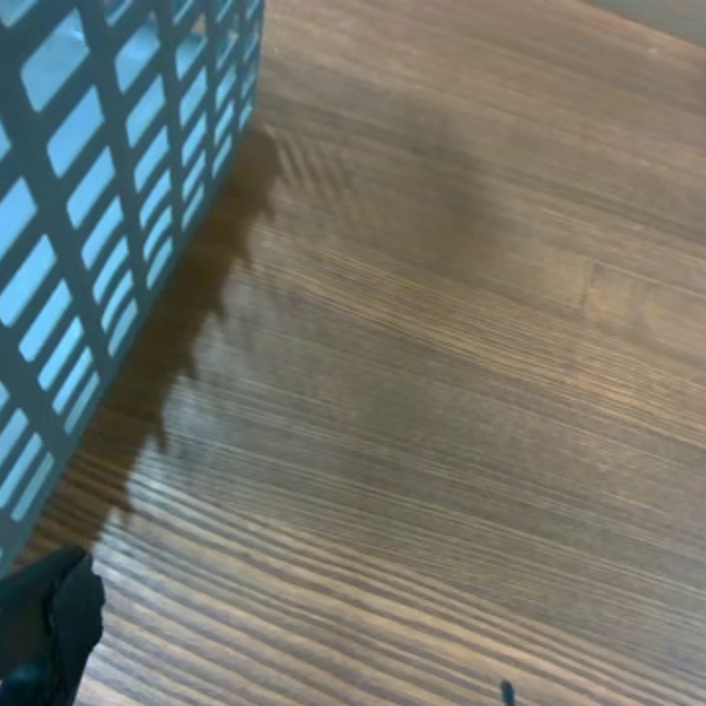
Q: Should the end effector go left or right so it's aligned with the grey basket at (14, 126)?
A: Left.
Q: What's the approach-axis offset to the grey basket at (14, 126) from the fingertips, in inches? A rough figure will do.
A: About 3 in.
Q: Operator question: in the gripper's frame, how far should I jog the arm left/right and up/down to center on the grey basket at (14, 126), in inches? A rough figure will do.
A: 4 in to the left / 2 in up.
